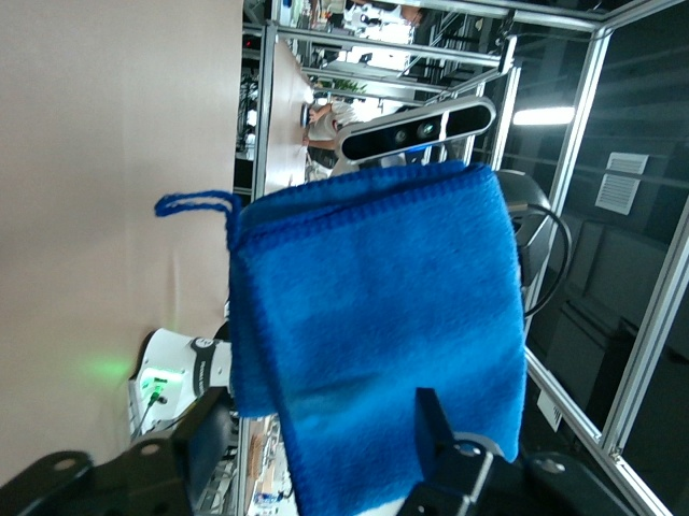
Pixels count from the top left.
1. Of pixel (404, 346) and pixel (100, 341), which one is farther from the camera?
Pixel (100, 341)
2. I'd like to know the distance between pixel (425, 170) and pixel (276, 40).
Approximately 1.891 m
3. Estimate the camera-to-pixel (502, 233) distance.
Approximately 0.161 m
